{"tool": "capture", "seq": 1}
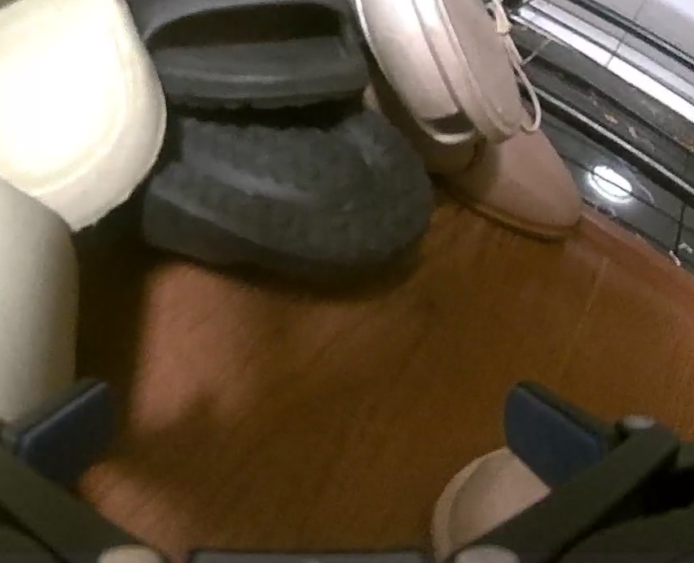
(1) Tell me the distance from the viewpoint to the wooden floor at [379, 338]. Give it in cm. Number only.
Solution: 29.1
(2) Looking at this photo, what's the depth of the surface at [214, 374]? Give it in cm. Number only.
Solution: 25.7
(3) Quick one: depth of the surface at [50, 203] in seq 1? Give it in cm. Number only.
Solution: 18.5
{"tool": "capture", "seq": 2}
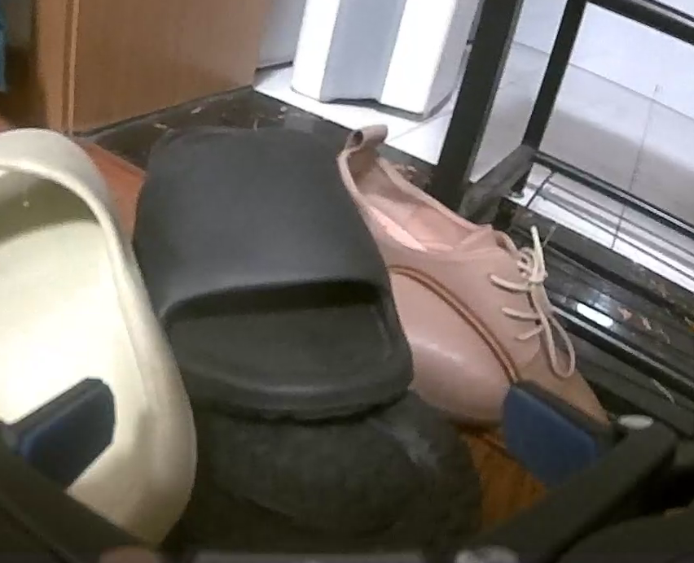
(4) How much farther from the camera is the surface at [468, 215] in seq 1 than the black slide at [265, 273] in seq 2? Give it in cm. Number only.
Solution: 13.1
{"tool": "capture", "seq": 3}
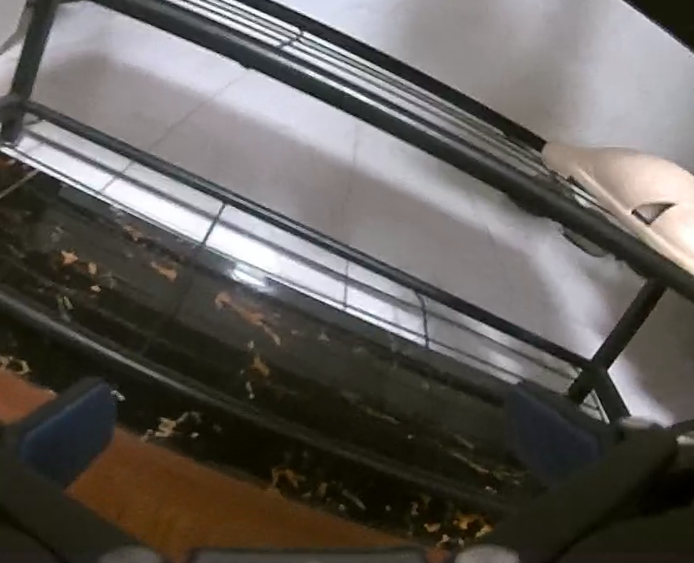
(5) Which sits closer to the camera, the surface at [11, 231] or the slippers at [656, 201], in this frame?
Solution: slippers at [656, 201]
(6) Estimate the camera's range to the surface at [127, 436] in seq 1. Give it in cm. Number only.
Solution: 22.8
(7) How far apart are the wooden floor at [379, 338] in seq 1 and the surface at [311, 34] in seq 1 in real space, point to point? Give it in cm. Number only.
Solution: 14.8
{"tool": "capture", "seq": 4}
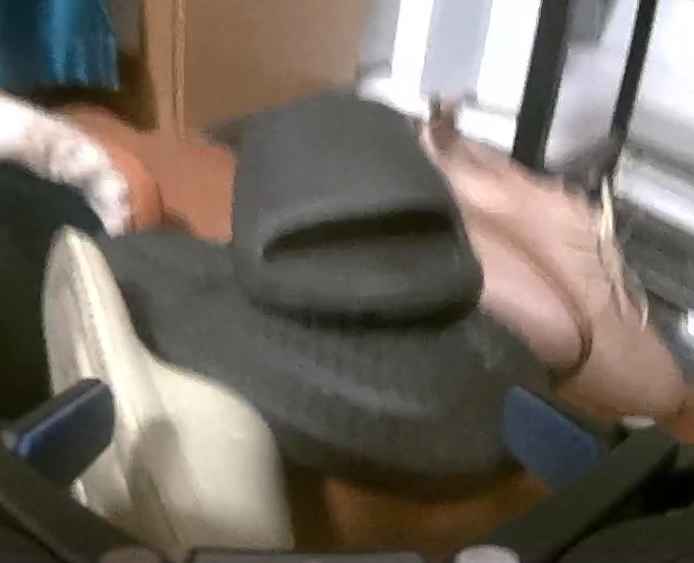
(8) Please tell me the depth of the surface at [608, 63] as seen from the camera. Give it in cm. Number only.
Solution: 132.4
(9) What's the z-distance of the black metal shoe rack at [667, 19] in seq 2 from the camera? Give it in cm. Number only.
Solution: 27.8
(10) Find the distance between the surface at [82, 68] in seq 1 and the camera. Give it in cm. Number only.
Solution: 21.5
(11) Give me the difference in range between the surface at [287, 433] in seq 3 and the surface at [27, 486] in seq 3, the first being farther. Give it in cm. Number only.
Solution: 30.8
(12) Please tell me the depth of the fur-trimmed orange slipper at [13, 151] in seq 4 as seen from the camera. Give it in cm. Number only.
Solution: 32.8
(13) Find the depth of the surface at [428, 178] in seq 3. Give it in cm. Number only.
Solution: 127.7
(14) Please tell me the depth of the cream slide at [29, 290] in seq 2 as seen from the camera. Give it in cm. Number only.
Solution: 22.7
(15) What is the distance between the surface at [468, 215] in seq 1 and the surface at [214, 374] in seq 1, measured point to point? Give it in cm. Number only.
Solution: 19.0
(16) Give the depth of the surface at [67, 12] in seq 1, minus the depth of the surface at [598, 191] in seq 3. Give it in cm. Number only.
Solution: -18.4
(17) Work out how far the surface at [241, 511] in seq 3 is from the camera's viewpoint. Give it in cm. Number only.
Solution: 36.8
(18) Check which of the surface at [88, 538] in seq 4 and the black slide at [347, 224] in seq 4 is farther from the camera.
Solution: black slide at [347, 224] in seq 4
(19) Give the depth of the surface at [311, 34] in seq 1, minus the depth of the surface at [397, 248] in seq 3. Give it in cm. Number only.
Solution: -61.7
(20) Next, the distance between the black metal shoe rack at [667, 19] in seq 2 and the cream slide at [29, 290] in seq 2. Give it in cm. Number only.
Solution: 35.0
